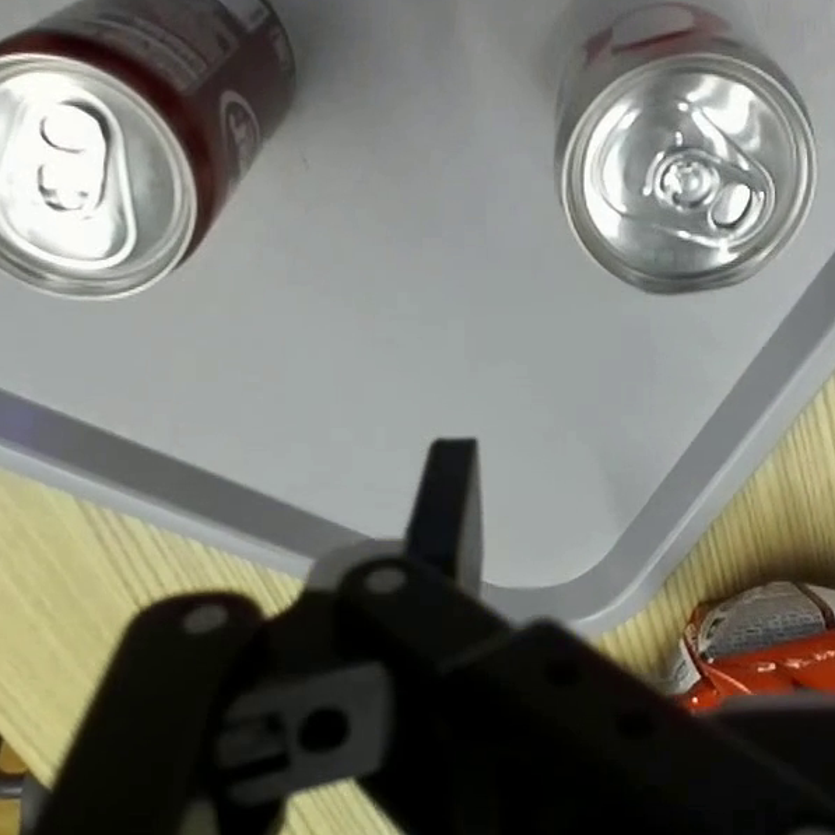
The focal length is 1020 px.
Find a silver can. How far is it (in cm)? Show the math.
Location: (687, 137)
Opposite edges: (557, 126), (810, 126)
Span in pixels = 810 - 557 = 253 px
True span ≈ 5.3 cm
Depth = focal length · true span / span in pixels = 1020 · 5.3 / 253 = 21.4 cm
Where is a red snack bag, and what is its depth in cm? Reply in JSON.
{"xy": [793, 638], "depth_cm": 34.9}
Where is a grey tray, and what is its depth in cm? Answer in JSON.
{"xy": [389, 312], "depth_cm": 34.8}
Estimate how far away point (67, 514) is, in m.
0.392
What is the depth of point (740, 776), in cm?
7.6
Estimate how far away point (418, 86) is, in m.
0.309
